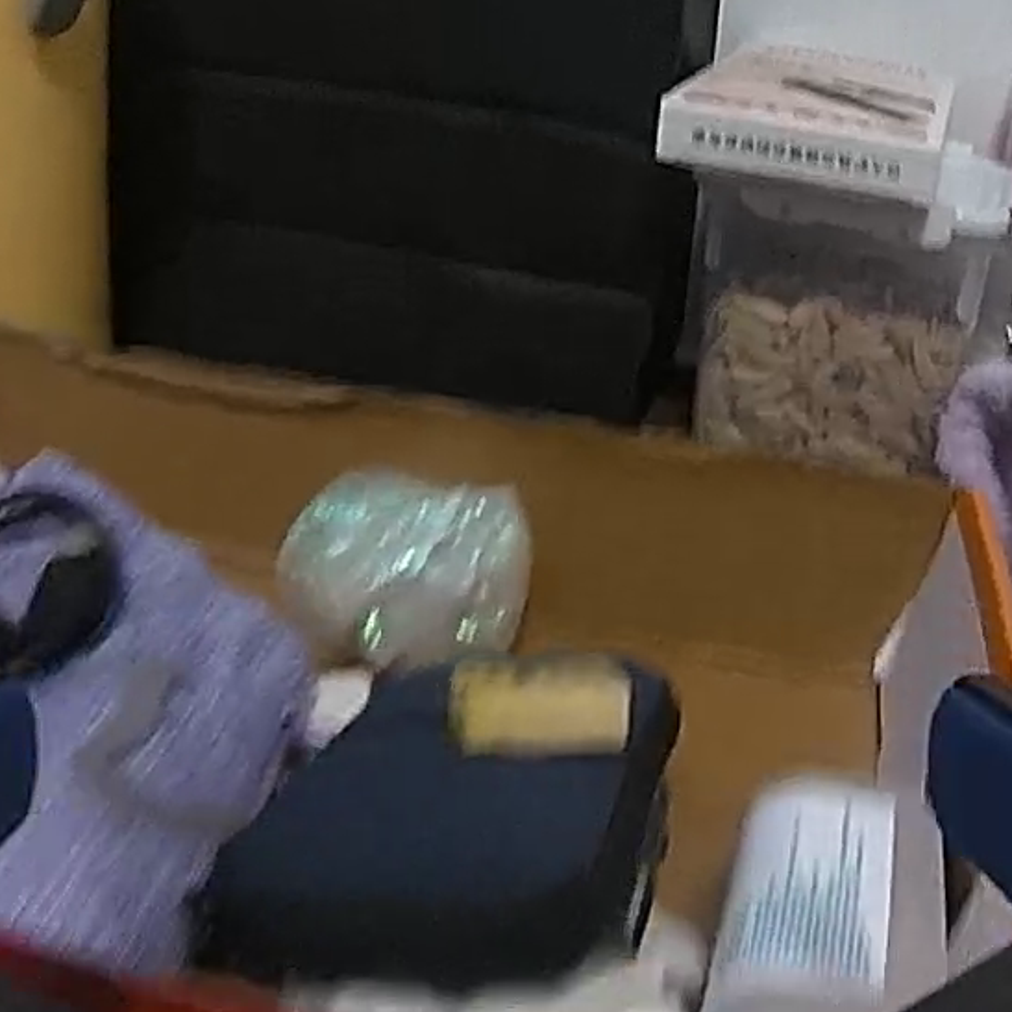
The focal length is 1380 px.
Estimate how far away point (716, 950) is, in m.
0.216
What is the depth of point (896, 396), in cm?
49.6
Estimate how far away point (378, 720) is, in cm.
27.3
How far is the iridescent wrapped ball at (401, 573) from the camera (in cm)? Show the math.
Real span: about 6.7 cm
Endpoints: (276, 555), (528, 592)
Apparent span = sqrt((528 - 276)^2 + (592 - 555)^2) = 255 px
Depth = focal length * real span / apparent span = 1380 * 6.7 / 255 = 36.3 cm
